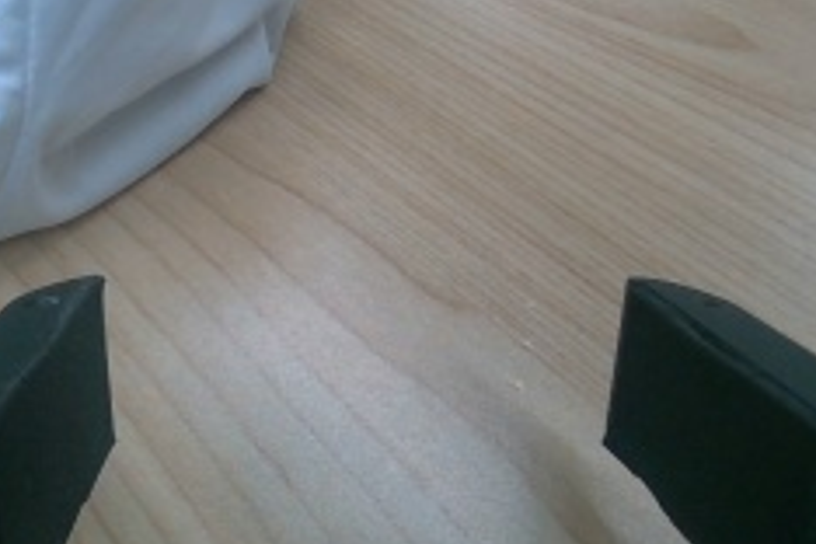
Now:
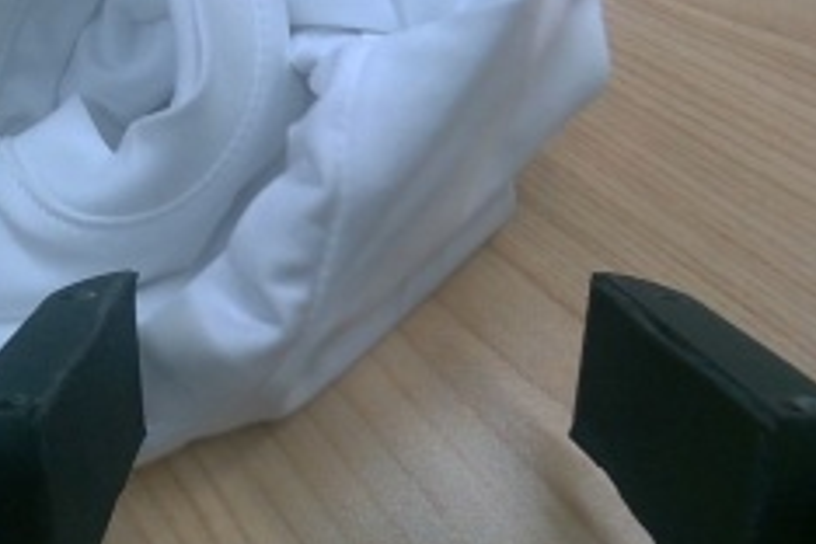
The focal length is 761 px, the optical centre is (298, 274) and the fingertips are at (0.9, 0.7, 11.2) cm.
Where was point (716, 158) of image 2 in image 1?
[564, 140]
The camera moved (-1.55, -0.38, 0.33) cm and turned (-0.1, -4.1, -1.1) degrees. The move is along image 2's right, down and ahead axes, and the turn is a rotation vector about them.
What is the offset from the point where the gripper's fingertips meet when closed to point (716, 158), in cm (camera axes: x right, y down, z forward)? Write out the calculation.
Same point in image 1: (564, 140)
Lens distortion: small
Without the rotation = (564, 140) rotated by (0.1, 4.1, 1.1) degrees = (630, 141)
Parallax in x = 630 - 716 = -86 px
Pixels from centre = 630 - 298 = 332 px
Depth = (focal length * move right - pixels from centre * move ahead) / parallax = (761 * (-1.55) - 332 * 0.33) / (-86) = (-1179.55 - 109.56) / (-86) = -1289.11 / (-86) = 15.0 cm
Right of the camera = (x - centre x) * depth / focal length = (716 - 298) * 15.0 / 761 = 8.2 cm
Down from the camera = (y - centre y) * depth / focal length = (158 - 274) * 15.0 / 761 = -2.3 cm
Offset = (right, down, depth) - fingertips = (8.2, -2.3, 15.0) - (0.9, 0.7, 11.2) = (7.3, -3.0, 3.8) cm
Between the fingers? no
